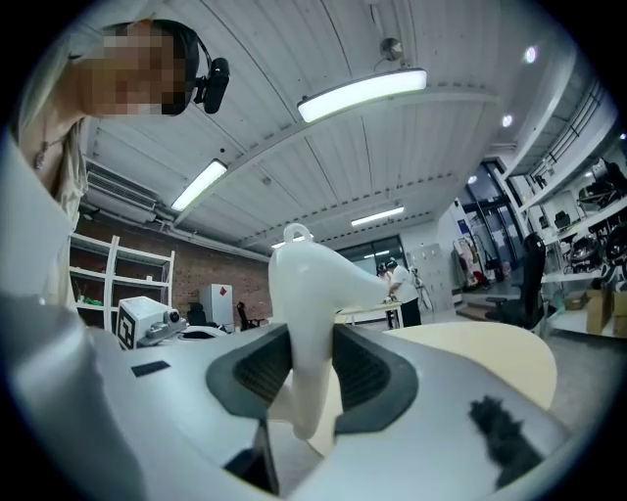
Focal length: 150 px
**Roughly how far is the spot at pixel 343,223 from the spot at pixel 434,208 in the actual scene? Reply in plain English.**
I get 9.5 feet.

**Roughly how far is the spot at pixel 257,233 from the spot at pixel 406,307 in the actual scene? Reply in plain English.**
I get 12.3 feet.

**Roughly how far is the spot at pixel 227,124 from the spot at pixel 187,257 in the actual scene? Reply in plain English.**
I get 9.3 feet.

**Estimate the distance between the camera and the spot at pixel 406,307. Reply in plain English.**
I'd estimate 6.8 feet.

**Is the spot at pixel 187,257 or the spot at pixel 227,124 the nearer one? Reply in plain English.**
The spot at pixel 227,124 is nearer.

